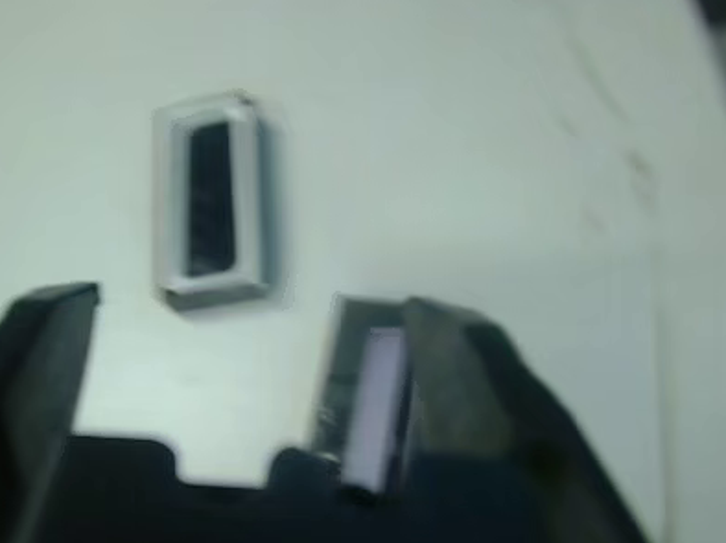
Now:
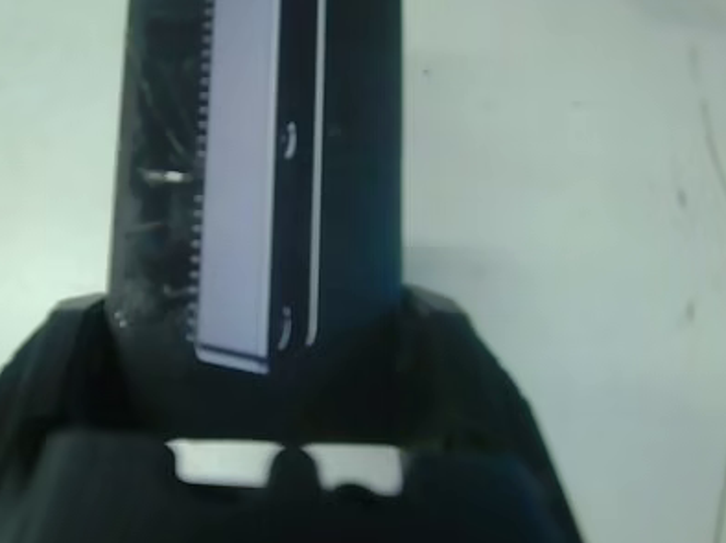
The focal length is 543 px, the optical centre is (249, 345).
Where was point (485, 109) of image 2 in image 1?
[363, 96]
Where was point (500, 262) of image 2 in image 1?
[399, 215]
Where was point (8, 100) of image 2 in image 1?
out of view
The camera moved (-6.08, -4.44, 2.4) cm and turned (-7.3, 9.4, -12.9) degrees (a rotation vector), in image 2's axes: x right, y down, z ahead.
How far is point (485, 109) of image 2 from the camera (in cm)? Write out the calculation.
Same point in image 1: (363, 96)
Lens distortion: small
Corrected for the turn = (363, 96) rotated by (7.3, -9.4, 12.9) degrees = (339, 40)
Parallax in x = 339 - 485 = -146 px
Pixels from centre = 339 - 249 = 90 px
Depth = (focal length · move right - pixels from centre · move ahead) / parallax = (543 · (-6.08) - 90 · 2.4) / (-146) = (-3301.44 - 216) / (-146) = -3517.44 / (-146) = 24.1 cm
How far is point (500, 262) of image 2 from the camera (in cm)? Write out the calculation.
Same point in image 1: (399, 215)
Lens distortion: small
Corrected for the turn = (399, 215) rotated by (7.3, -9.4, 12.9) degrees = (343, 173)
Parallax in x = 343 - 500 = -157 px
Pixels from centre = 343 - 249 = 94 px
Depth = (focal length · move right - pixels from centre · move ahead) / parallax = (543 · (-6.08) - 94 · 2.4) / (-157) = (-3301.44 - 225.6) / (-157) = -3527.04 / (-157) = 22.5 cm
